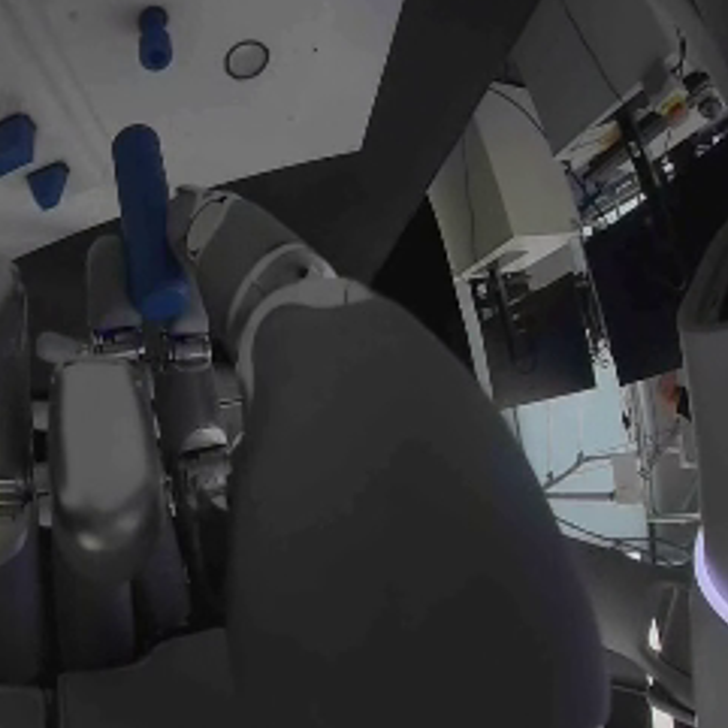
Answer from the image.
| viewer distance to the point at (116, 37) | 12.6 centimeters. |
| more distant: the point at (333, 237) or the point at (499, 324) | The point at (499, 324). |
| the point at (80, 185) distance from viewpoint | 19.0 centimeters. |
